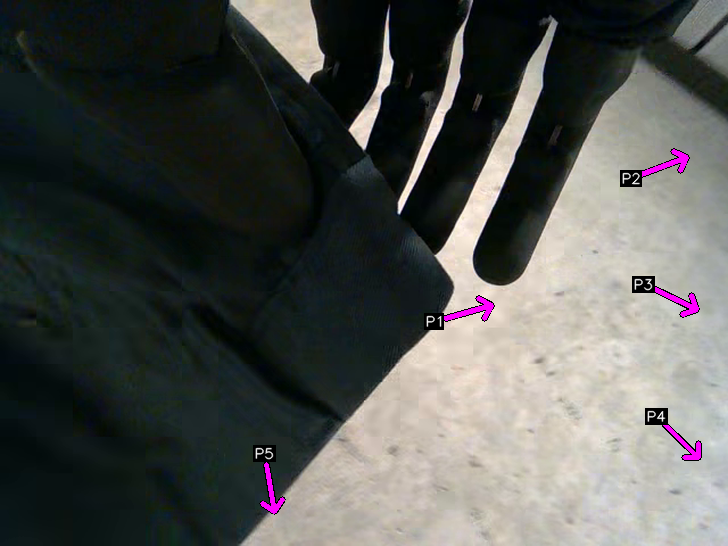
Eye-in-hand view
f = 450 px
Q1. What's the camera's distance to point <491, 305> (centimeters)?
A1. about 68.3cm

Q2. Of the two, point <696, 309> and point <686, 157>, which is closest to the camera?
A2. point <696, 309>

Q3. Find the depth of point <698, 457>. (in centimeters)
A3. about 65.9cm

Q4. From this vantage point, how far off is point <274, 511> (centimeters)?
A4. about 48.8cm

